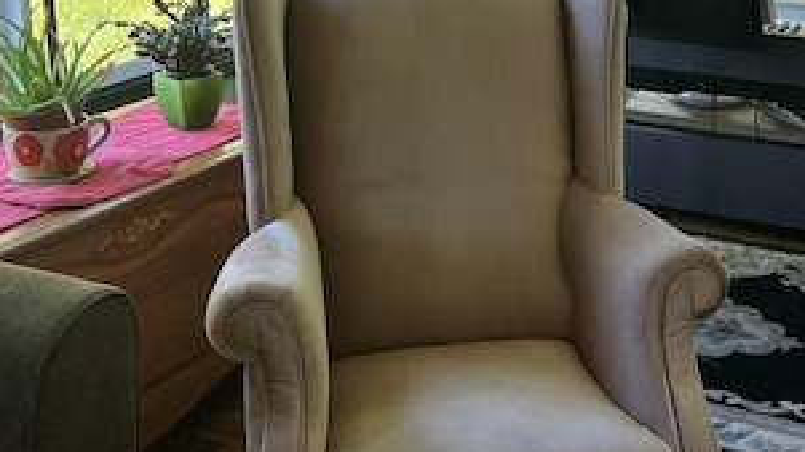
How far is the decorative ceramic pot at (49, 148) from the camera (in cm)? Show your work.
Opposite edges: (2, 136), (109, 136)
True size: about 19.8 cm
Size in pixels = 109 - 2 = 107 px
Focal length: about 1380 px
Distance = focal length * true size / size in pixels = 1380 * 19.8 / 107 = 255.4 cm
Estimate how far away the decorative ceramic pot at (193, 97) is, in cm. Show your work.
Opposite edges: (154, 96), (224, 96)
True size: about 14.4 cm
Size in pixels = 224 - 154 = 70 px
Distance = focal length * true size / size in pixels = 1380 * 14.4 / 70 = 283.9 cm
